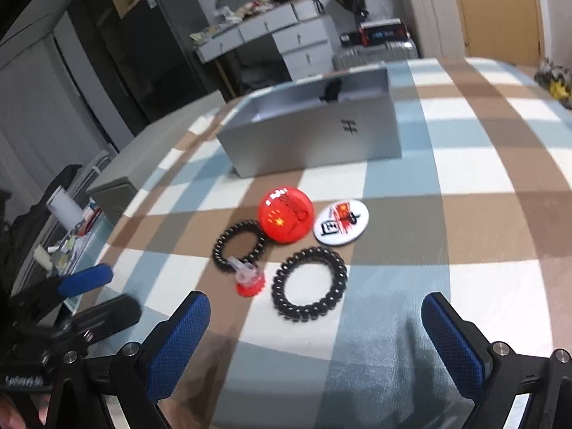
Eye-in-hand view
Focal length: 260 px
> Does the grey box at x=284, y=128 need a bigger clear spot on the shelf than the white round badge at x=341, y=222 before the robot sets it down?
yes
> Scanned at equal distance, which of the grey box at x=284, y=128 or the white round badge at x=341, y=222 would fill more pixels of a time-of-flight sensor's image?
the grey box
